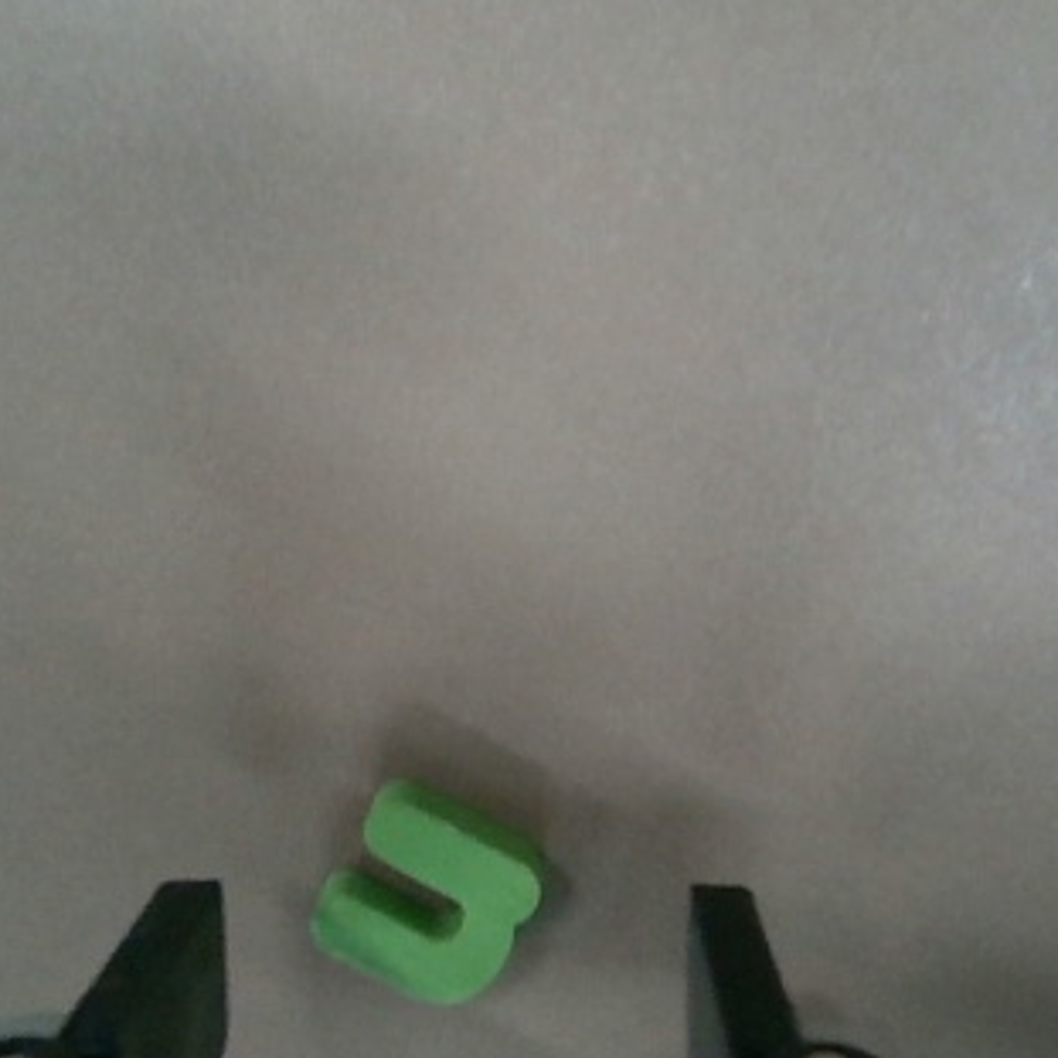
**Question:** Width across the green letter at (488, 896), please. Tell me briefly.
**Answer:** Somewhere near 0.9in.

